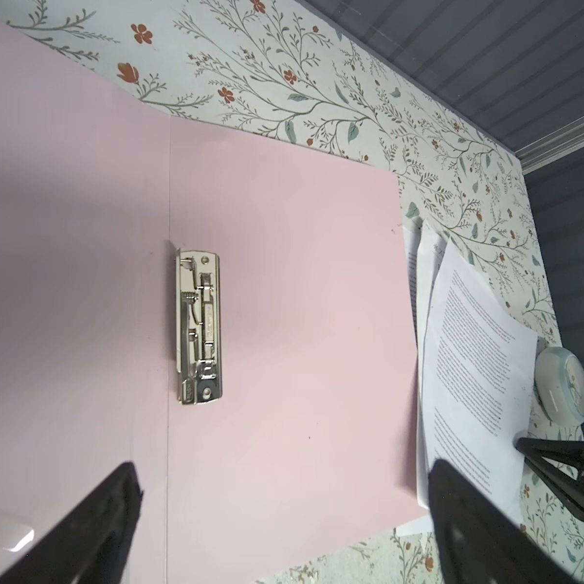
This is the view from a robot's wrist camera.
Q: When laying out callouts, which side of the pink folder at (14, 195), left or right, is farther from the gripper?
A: left
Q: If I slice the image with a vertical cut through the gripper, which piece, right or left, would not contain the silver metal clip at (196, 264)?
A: right
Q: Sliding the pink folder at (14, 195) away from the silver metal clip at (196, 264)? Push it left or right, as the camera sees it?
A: left
